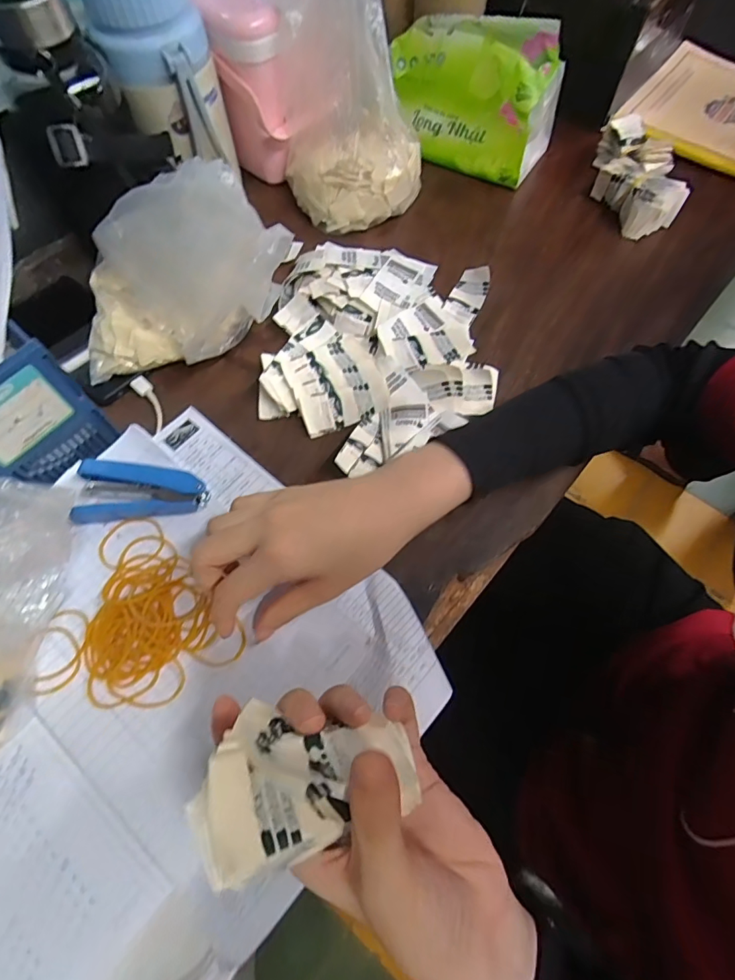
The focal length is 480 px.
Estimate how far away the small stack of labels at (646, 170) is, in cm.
54.9
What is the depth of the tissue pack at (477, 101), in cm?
53.9
